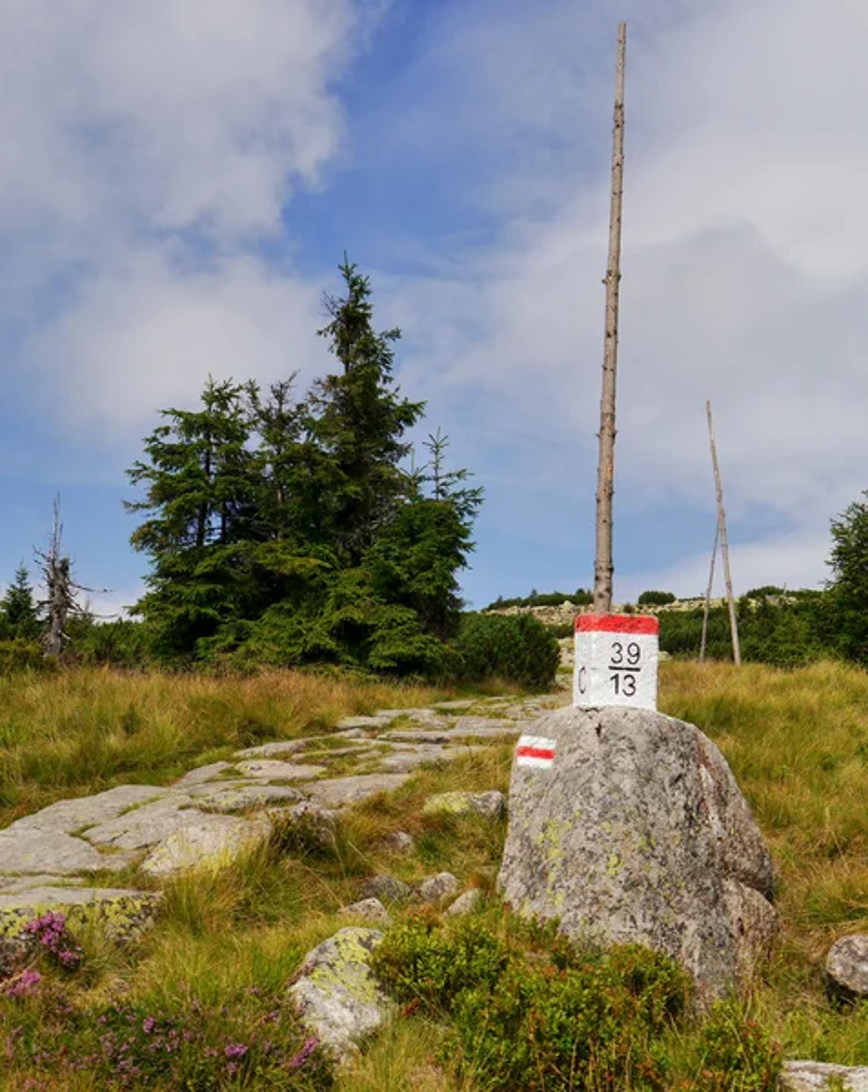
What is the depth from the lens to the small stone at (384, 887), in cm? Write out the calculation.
Opposite edges: (364, 883), (411, 895)
Real size parallel to the image plane ≈ 30.5 cm
Size in the image = √((411 - 364)² + (895 - 883)²) = 49 px
Focal length ≈ 820 px
Depth = focal length × real size / size in the image = 820 × 30.5 / 49 = 510.4 cm
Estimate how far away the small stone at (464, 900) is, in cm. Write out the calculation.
Opposite edges: (447, 915), (480, 889)
Real size parallel to the image plane ≈ 24.8 cm
Size in the image = √((480 - 447)² + (915 - 889)²) = 42 px
Depth = focal length × real size / size in the image = 820 × 24.8 / 42 = 484.2 cm
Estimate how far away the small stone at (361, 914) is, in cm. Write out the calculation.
Opposite edges: (339, 909), (391, 923)
Real size parallel to the image plane ≈ 31.1 cm
Size in the image = √((391 - 339)² + (923 - 909)²) = 54 px
Depth = focal length × real size / size in the image = 820 × 31.1 / 54 = 472.3 cm
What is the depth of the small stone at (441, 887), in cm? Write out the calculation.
Opposite edges: (417, 889), (458, 889)
Real size parallel to the image plane ≈ 26.4 cm
Size in the image = 458 - 417 = 41 px
Depth = focal length × real size / size in the image = 820 × 26.4 / 41 = 528.0 cm
